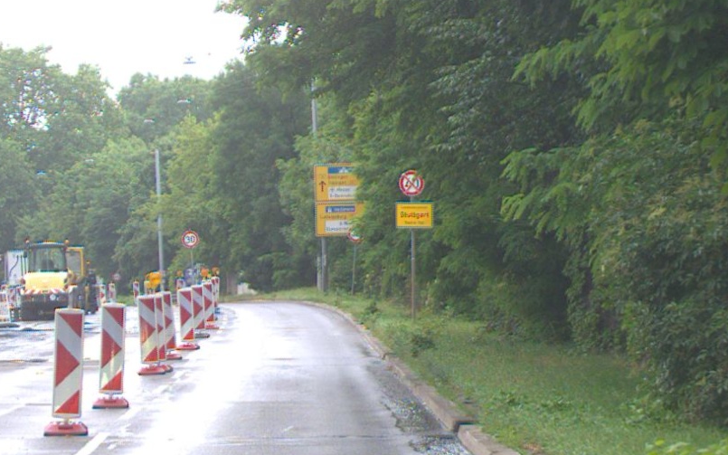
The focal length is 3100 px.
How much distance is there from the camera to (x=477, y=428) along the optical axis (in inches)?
1183

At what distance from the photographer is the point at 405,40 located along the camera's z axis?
53.5 meters

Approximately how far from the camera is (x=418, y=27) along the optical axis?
2117 inches

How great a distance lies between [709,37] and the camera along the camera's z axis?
75.0 feet

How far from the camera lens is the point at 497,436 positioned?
92.4 ft

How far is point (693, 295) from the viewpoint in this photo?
2817 centimetres

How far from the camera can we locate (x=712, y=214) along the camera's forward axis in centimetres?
2724

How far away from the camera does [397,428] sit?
3004cm
